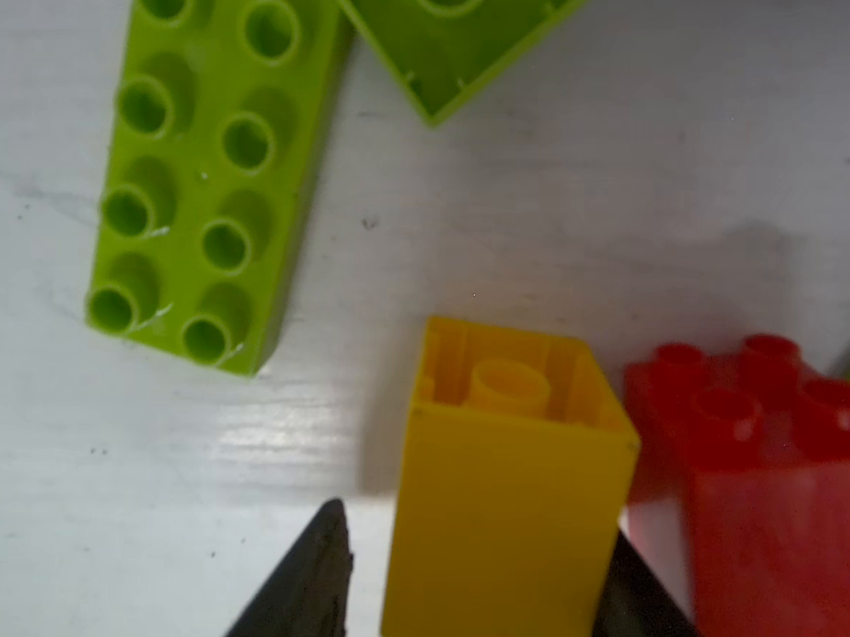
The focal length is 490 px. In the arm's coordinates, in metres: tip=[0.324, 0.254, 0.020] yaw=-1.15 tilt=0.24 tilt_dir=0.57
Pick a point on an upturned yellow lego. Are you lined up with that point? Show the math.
Upturned yellow lego: pixel (502, 495)
Spot straight below the gripper: (450, 526)
Offset right in the image ≈ 0.007 m
Offset up in the image ≈ 0.024 m
Image right, in the arm's axes = (cos(yaw), sin(yaw)) = (cos(-1.15), sin(-1.15)) = (0.408, -0.913)
Image up, in the arm's axes = (-sin(yaw), cos(yaw)) = (0.913, 0.408)
Move = offset right × image right + offset up × image up = 0.007 × (0.408, -0.913) + 0.024 × (0.913, 0.408) = (0.025, 0.003) m
Target = tip + move = (0.324, 0.254) + (0.025, 0.003) = (0.349, 0.257) m
Distance to move = √(0.025² + 0.003²) = 0.025 m
Lined up (within 0.02 m)? 0.025 ≥ 0.02, so no
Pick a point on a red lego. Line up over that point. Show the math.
Red lego: pixel (787, 479)
Spot straight below the gripper: (450, 526)
Offset right in the image ≈ 0.047 m
Offset up in the image ≈ 0.026 m
Image right, in the arm's axes = (cos(yaw), sin(yaw)) = (cos(-1.15), sin(-1.15)) = (0.408, -0.913)
Image up, in the arm's axes = (-sin(yaw), cos(yaw)) = (0.913, 0.408)
Move = offset right × image right + offset up × image up = 0.047 × (0.408, -0.913) + 0.026 × (0.913, 0.408) = (0.043, -0.032) m
Target = tip + move = (0.324, 0.254) + (0.043, -0.032) = (0.367, 0.222) m
Distance to move = √(0.043² + (-0.032)²) = 0.054 m
Lined up before the move (within 0.02 m)? 0.054 ≥ 0.02, so no
